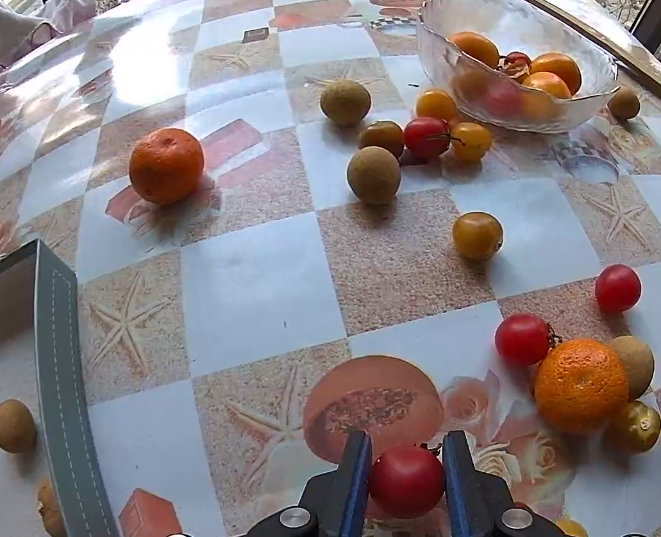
Of the red tomato seen at (407,480) and pixel (95,340), the camera is farther from pixel (95,340).
In the depth comparison of pixel (362,50) and pixel (336,423), the closer one is pixel (336,423).
The camera is separated from pixel (656,349) by 0.142 m.
The distance from the camera to the yellow tomato seen at (634,425) is 0.111 m.
